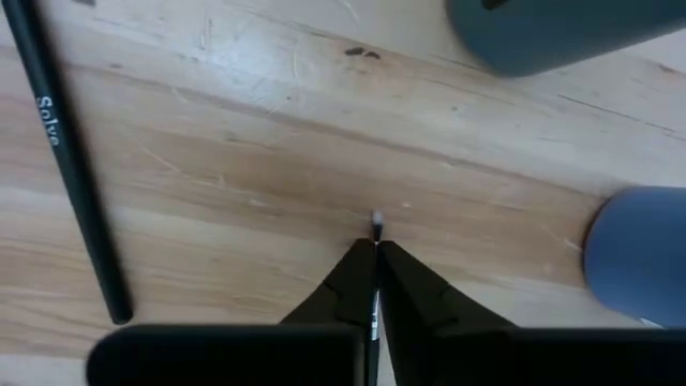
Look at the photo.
The distance separating the point at (473,207) and the thin brush seen at (376,227) is roughly 0.031 meters.
The distance separating the point at (660,184) and the point at (525,243) is roughly 0.058 meters.
The distance separating the point at (448,285) and the point at (577,106) is roughly 0.080 meters.
